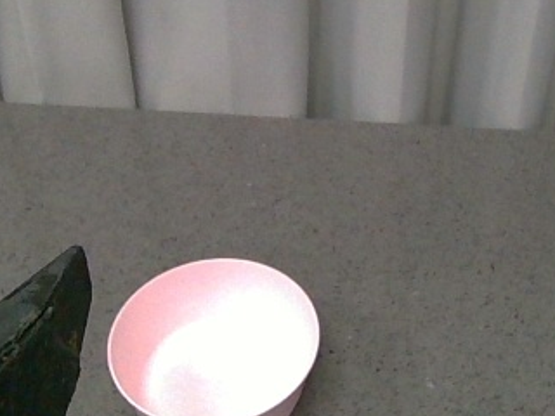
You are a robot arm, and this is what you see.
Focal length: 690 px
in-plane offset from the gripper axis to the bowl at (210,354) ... Left by 6.9 centimeters, then down by 29.3 centimeters.
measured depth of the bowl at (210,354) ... 44.9 centimeters.
